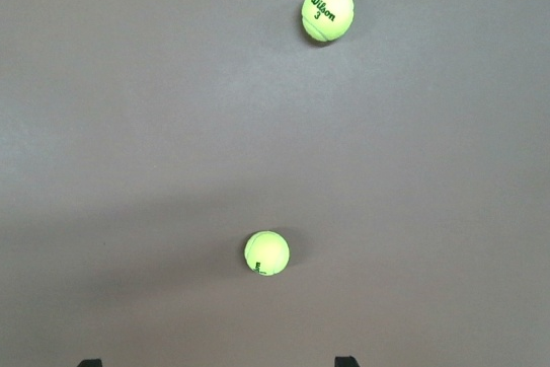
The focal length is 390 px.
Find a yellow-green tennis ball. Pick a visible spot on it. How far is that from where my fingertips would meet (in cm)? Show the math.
Where the fingertips would meet: pixel (219, 364), depth: about 16.4 cm
Yellow-green tennis ball: pixel (327, 9), depth: about 49.2 cm
Ahead = object depth - fingertip depth = 49.2 - 16.4 = 32.8 cm
Right of the fingertips: about 11.5 cm
Down from the fingertips: about -32.8 cm
Distance = sqrt(ahead^2 + right^2 + down^2) = sqrt(32.8^2 + 11.5^2 + (-32.8)^2) = 47.8 cm
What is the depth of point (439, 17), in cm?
55.2
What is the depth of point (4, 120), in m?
0.588
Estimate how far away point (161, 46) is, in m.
0.563
